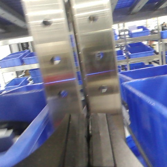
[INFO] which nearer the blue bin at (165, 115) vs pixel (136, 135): blue bin at (165, 115)
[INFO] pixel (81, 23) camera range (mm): 214
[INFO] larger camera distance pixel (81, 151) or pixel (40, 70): pixel (40, 70)
